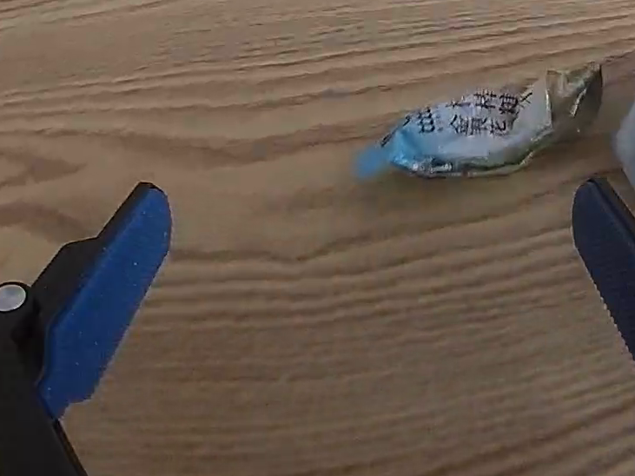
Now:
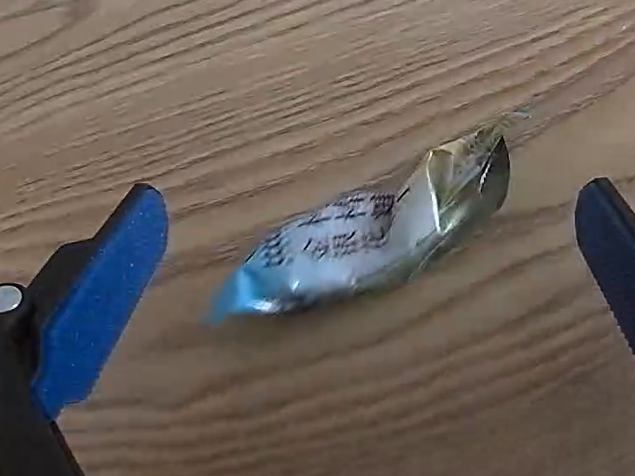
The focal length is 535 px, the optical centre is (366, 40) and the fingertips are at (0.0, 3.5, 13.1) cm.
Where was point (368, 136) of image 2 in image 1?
[480, 62]
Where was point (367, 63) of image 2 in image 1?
[480, 7]
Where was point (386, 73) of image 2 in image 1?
[496, 17]
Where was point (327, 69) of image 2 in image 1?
[445, 5]
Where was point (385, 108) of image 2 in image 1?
[496, 42]
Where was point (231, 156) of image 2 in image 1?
[361, 57]
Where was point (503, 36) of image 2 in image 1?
[586, 10]
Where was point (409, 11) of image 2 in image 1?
out of view
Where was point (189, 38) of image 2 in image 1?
out of view
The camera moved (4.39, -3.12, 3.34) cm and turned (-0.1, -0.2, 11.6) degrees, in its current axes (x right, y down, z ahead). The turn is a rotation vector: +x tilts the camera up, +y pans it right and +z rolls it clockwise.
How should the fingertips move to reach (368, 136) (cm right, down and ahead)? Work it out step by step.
Same point in image 1: (480, 62)
Lens distortion: small
With the camera's turn undone = (480, 62) rotated by (0.1, 0.2, -11.6) degrees = (484, 38)
Parallax in x = 484 − 368 = 116 px
Pixels from centre = 484 − 366 = 118 px
Depth = (focal length × move right − pixels from centre × move ahead) / parallax = (535 × 4.39 − 118 × 3.34) / 116 = (2348.65 − 394.12) / 116 = 1954.53 / 116 = 16.8 cm
Right of the camera = (x − centre x) × depth / focal length = (368 − 366) × 16.8 / 535 = 0.1 cm
Down from the camera = (y − centre y) × depth / focal length = (136 − 40) × 16.8 / 535 = 3.0 cm
From the fingertips = (right, down, depth) − fingertips = (0.1, 3.0, 16.8) − (0.0, 3.5, 13.1) = (0.1, -0.5, 3.7) cm
Between the fingers? no
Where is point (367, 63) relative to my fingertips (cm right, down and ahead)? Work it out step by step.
Same point in image 1: (480, 7)
Lens distortion: small
With the camera's turn undone = (480, 7) rotated by (0.1, 0.2, -11.6) degrees = (473, -16)
Parallax in x = 473 − 367 = 106 px
Pixels from centre = 473 − 366 = 107 px
Depth = (focal length × move right − pixels from centre × move ahead) / parallax = (535 × 4.39 − 107 × 3.34) / 106 = (2348.65 − 357.38) / 106 = 1991.27 / 106 = 18.8 cm
Right of the camera = (x − centre x) × depth / focal length = (367 − 366) × 18.8 / 535 = 0.0 cm
Down from the camera = (y − centre y) × depth / focal length = (63 − 40) × 18.8 / 535 = 0.8 cm
From the fingertips = (right, down, depth) − fingertips = (0.0, 0.8, 18.8) − (0.0, 3.5, 13.1) = (0.0, -2.7, 5.7) cm
Between the fingers? no
